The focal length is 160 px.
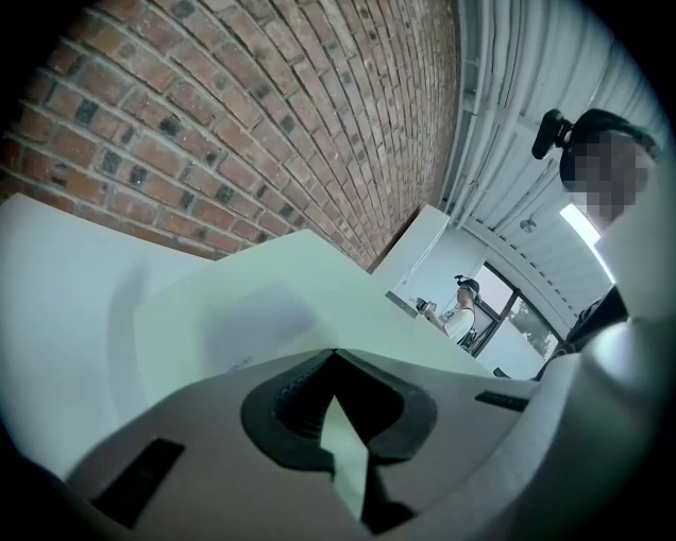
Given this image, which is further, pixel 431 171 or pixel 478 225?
pixel 478 225

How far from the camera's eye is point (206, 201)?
0.292 metres

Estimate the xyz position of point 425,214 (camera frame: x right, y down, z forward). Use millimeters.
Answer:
(832, -534, 1365)

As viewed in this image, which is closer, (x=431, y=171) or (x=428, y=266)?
(x=431, y=171)

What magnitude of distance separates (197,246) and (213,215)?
93 millimetres

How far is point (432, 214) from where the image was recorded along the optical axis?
4.404 ft

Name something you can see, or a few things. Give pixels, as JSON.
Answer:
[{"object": "cover", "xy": [297, 307]}]

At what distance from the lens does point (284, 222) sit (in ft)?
1.661

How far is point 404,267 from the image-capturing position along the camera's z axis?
1.344 metres

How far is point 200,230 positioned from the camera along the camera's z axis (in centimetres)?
31.8

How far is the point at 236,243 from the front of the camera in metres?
0.423

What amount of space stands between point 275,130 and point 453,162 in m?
1.947

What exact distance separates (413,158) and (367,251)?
2.342ft

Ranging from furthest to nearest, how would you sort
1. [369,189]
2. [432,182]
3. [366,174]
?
[432,182] > [369,189] > [366,174]

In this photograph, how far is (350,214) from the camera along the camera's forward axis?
74.7 cm

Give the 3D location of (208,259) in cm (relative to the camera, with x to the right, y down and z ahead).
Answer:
(-34.3, -2.8, 35.7)

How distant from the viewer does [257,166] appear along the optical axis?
0.330 m

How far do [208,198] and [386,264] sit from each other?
4.391 feet
